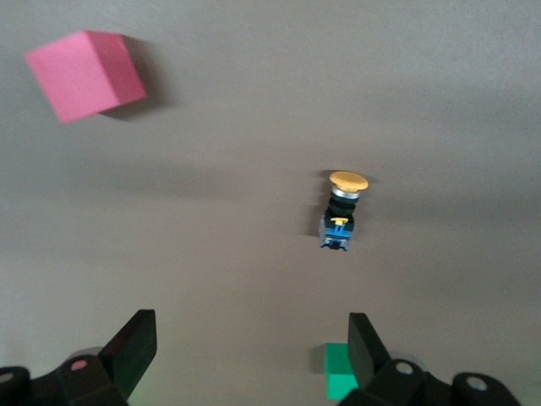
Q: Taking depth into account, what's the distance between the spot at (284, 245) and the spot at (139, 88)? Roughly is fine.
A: 23 centimetres.
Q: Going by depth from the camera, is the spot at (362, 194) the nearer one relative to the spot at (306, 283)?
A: Yes.
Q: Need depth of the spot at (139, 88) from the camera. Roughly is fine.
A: 31 centimetres.
